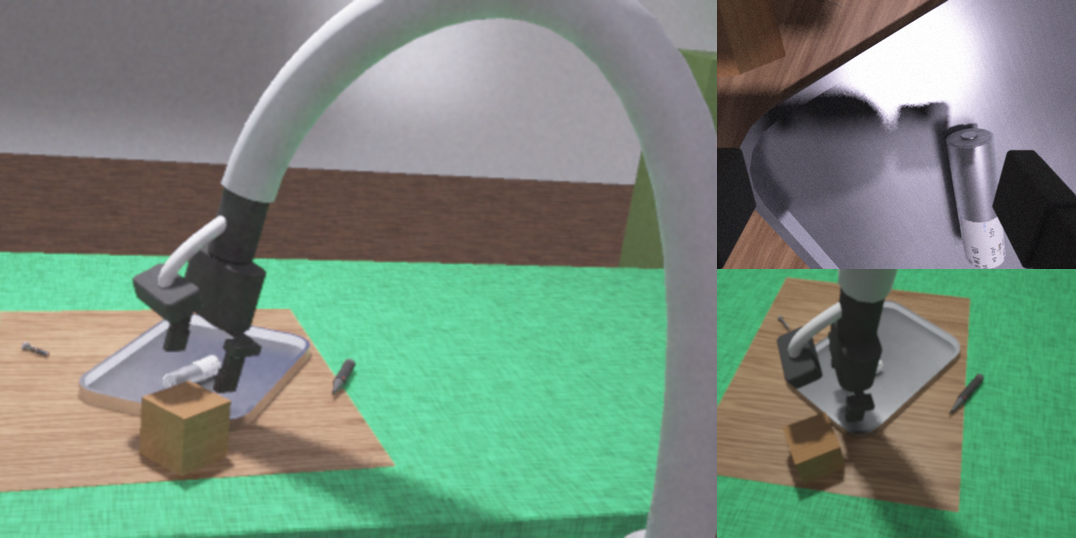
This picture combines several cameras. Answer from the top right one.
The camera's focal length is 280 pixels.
Q: What's the distance from my viewpoint to the battery at pixel [977, 195]?
A: Approx. 5 in
Q: What's the distance from my viewpoint to the tray at pixel [899, 115]?
A: Approx. 5 in
Q: What's the distance from my viewpoint to the spot at pixel [1064, 144]?
A: Approx. 6 in
Q: What's the distance from my viewpoint to the spot at pixel [799, 184]?
A: Approx. 5 in
Q: What's the distance from my viewpoint to the spot at pixel [979, 37]?
A: Approx. 5 in
